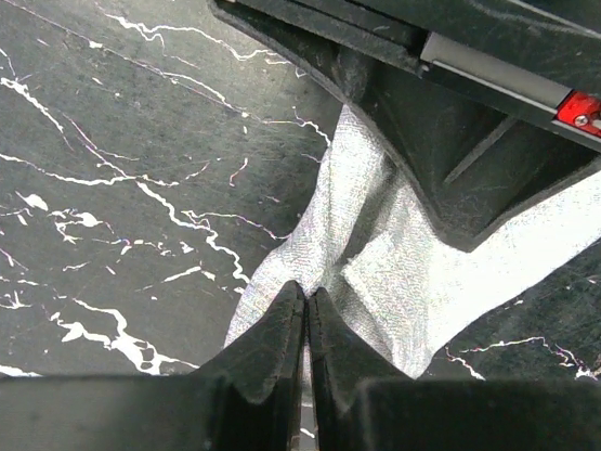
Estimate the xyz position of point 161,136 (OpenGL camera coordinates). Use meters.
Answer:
(-0.053, 0.034, -0.183)

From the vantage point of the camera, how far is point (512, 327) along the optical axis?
20.2cm

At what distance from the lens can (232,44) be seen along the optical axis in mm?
170

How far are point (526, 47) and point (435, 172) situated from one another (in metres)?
0.066

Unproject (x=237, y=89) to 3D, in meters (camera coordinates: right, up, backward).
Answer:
(-0.023, 0.050, -0.175)

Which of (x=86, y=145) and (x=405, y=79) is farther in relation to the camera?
(x=86, y=145)

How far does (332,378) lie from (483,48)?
6.3 cm

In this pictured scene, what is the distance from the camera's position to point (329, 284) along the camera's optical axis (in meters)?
0.161

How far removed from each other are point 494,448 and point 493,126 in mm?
104

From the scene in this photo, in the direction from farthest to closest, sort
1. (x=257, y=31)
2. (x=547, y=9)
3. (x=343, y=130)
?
1. (x=343, y=130)
2. (x=257, y=31)
3. (x=547, y=9)

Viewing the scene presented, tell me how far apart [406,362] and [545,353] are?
73 mm

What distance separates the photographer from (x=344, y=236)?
0.161 m

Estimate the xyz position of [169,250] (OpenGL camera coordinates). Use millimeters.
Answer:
(-55, -11, -199)

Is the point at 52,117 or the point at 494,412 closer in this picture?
the point at 494,412

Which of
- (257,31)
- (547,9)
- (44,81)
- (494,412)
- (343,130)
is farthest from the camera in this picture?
(44,81)

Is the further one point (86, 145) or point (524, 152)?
point (86, 145)

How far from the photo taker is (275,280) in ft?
0.517

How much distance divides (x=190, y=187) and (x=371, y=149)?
7.7 cm

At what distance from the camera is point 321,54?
0.376 ft

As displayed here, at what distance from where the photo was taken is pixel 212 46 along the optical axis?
170 millimetres

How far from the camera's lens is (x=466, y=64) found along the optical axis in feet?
0.298

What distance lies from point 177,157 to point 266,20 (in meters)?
0.089

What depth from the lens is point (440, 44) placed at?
0.090 meters
